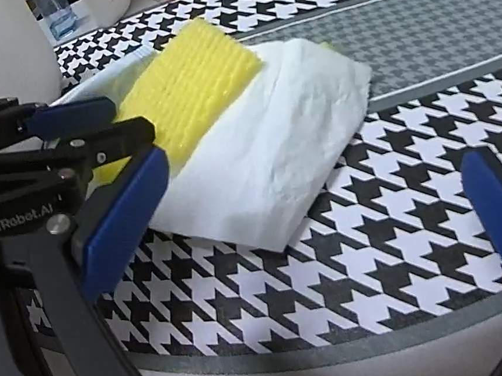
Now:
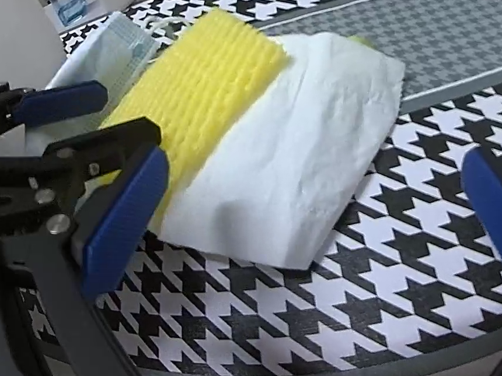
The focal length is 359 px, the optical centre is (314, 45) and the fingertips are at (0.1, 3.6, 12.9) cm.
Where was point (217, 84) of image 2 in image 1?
[200, 89]
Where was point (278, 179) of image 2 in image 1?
[253, 169]
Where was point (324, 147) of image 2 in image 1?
[294, 141]
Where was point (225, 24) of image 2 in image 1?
[207, 35]
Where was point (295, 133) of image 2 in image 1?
[268, 129]
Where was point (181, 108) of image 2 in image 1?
[168, 112]
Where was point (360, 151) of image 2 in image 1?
[329, 145]
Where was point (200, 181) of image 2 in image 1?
[185, 174]
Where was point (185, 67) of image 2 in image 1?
[172, 75]
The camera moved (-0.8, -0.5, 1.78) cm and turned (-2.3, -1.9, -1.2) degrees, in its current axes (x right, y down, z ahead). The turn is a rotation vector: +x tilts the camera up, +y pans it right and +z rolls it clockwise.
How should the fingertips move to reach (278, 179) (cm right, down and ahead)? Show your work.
In image 1: (253, 169)
Lens distortion: small
Without the rotation = (253, 169) rotated by (2.3, 1.9, 1.2) degrees = (264, 151)
Shift in y = 151 - 179 = -28 px
Pixels from centre = 151 - 45 = 106 px
Depth = (focal length * move down - pixels from centre * move ahead) / shift = (359 * (-0.5) - 106 * 1.78) / (-28) = (-179.5 - 188.68) / (-28) = -368.18 / (-28) = 13.1 cm
Right of the camera ≈ -1.4 cm
Down from the camera ≈ 5.2 cm
Offset = (right, down, depth) - fingertips = (-1.4, 5.2, 13.1) - (0.1, 3.6, 12.9) = (-1.5, 1.6, 0.2) cm
Is that point where the fingertips would close? maybe
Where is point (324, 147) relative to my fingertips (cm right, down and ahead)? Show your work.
In image 1: (294, 141)
Lens distortion: small
Without the rotation = (294, 141) rotated by (2.3, 1.9, 1.2) degrees = (304, 125)
Shift in y = 125 - 147 = -22 px
Pixels from centre = 125 - 45 = 80 px
Depth = (focal length * move down - pixels from centre * move ahead) / shift = (359 * (-0.5) - 80 * 1.78) / (-22) = (-179.5 - 142.4) / (-22) = -321.9 / (-22) = 14.6 cm
Right of the camera ≈ 0.4 cm
Down from the camera ≈ 4.3 cm
Offset = (right, down, depth) - fingertips = (0.4, 4.3, 14.6) - (0.1, 3.6, 12.9) = (0.3, 0.7, 1.7) cm
Is that point where the fingertips would close? maybe
